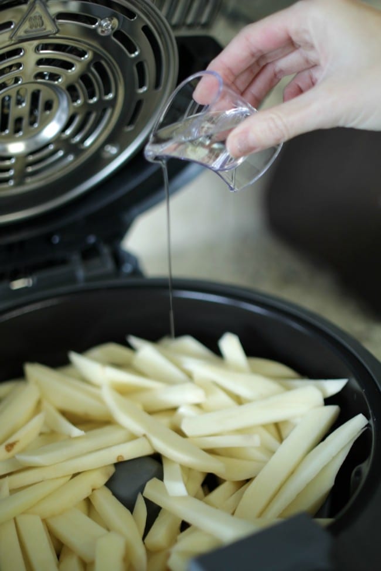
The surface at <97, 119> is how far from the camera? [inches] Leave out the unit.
19.5
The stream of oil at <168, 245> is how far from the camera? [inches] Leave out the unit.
20.4
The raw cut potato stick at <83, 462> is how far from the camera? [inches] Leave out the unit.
17.7
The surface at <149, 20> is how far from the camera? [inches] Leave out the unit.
17.9
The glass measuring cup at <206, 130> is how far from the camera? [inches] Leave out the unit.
18.4
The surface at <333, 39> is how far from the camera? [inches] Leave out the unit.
17.3
